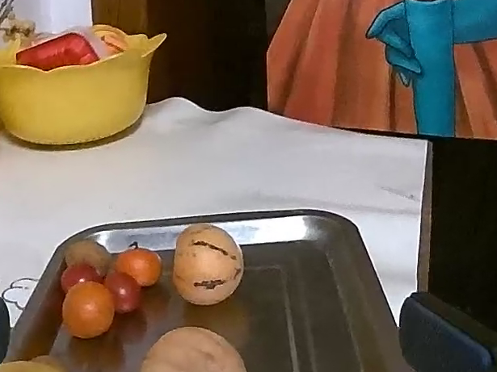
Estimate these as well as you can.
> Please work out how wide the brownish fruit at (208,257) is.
0.039 metres
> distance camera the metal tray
0.321 metres
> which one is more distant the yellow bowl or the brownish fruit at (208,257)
the yellow bowl
